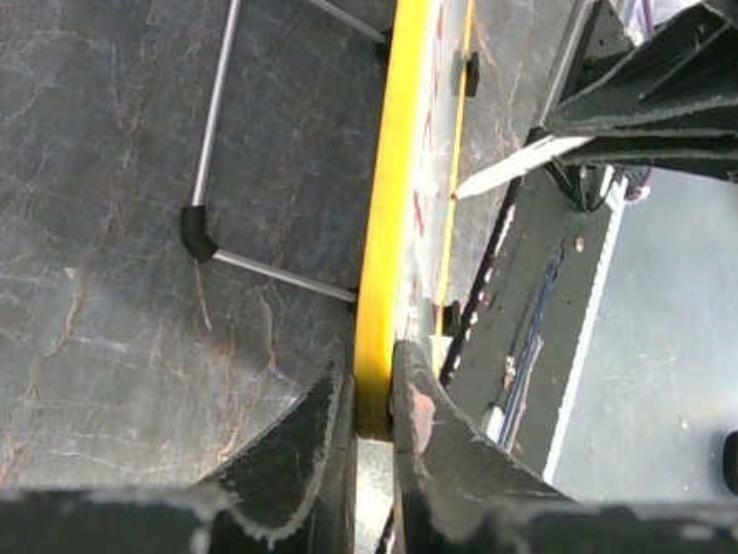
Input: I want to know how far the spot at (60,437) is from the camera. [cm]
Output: About 27.5 cm
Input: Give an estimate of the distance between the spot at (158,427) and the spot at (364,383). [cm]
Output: About 21.2 cm
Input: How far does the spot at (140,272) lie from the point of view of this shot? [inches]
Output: About 12.0 in
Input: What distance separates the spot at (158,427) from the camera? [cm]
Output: About 30.3 cm
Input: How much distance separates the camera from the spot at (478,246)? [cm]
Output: About 47.0 cm
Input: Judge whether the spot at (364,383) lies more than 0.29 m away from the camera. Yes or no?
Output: No
